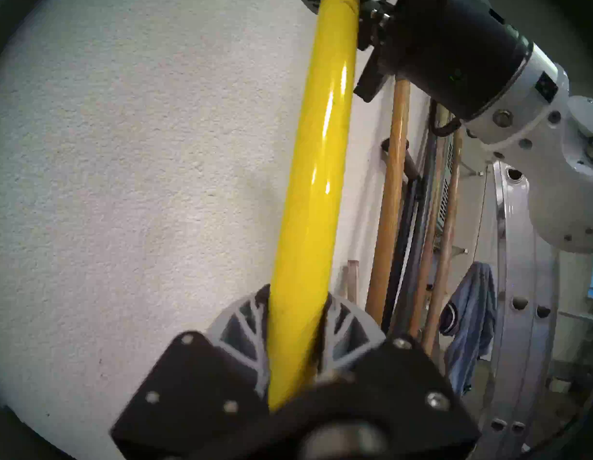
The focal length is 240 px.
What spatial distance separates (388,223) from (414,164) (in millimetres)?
243

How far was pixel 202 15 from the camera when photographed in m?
0.196

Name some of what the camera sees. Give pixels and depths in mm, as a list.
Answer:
- pole (315, 193): 108 mm

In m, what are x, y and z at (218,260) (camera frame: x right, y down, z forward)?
(-0.087, 0.034, 0.261)

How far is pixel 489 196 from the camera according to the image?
2291 millimetres

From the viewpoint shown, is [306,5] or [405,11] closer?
[405,11]

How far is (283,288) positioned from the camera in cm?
10.7

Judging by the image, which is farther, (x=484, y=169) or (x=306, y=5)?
(x=484, y=169)

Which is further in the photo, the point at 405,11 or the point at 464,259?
the point at 464,259

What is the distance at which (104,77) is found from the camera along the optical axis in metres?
0.151

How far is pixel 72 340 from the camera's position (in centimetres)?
15.8

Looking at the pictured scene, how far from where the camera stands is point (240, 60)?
0.785ft

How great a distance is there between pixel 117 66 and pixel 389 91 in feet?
1.816

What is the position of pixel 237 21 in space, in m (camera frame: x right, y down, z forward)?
(-0.065, -0.231, 0.226)

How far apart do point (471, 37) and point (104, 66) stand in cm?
25.3

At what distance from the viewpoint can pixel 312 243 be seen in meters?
0.107

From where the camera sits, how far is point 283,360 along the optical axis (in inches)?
4.05

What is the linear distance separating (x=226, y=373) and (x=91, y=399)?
0.235 metres
